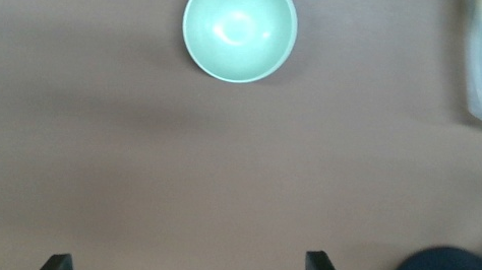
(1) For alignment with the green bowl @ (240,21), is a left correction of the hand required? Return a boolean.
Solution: false
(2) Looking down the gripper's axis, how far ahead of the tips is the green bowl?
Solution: 0.370m
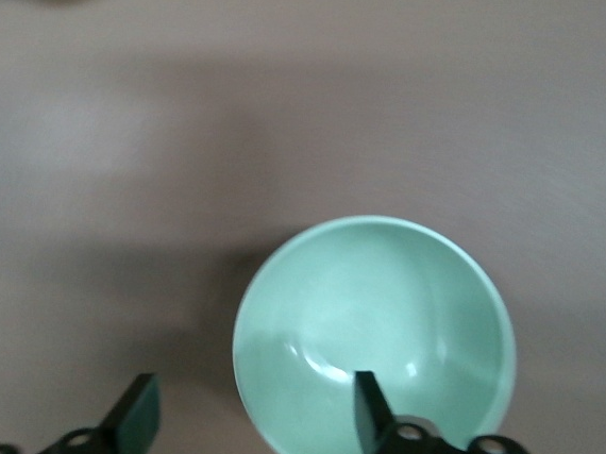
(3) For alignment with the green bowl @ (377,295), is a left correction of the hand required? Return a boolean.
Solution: false
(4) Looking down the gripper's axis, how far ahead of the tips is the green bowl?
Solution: 0.070m
